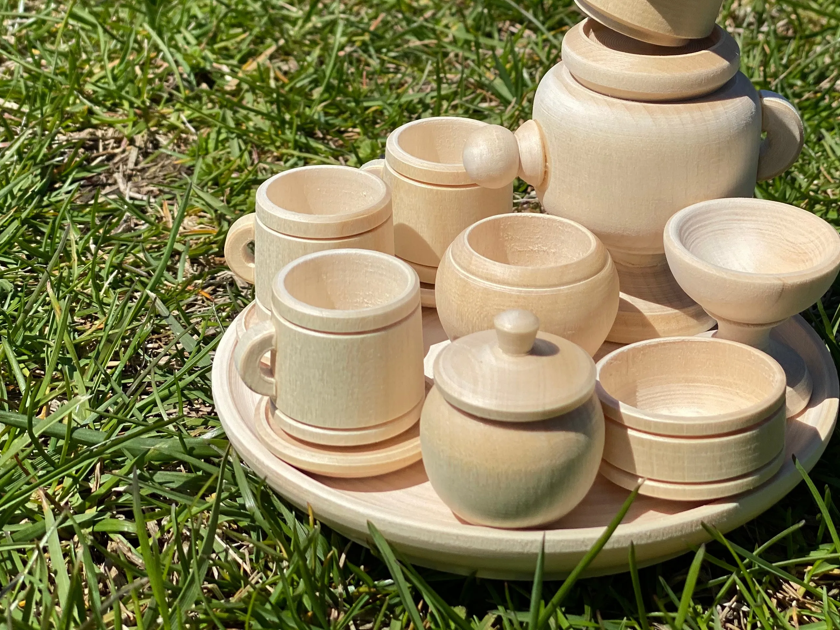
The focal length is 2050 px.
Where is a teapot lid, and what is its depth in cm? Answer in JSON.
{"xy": [647, 64], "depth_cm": 58.0}
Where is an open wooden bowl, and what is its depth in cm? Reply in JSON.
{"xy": [691, 415], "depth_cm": 54.9}
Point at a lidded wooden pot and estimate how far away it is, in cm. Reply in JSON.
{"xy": [641, 137], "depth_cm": 57.1}
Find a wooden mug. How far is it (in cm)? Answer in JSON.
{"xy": [339, 347], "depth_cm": 53.2}
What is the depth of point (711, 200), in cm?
58.0
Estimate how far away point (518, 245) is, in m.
0.58
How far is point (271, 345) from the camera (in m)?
0.55
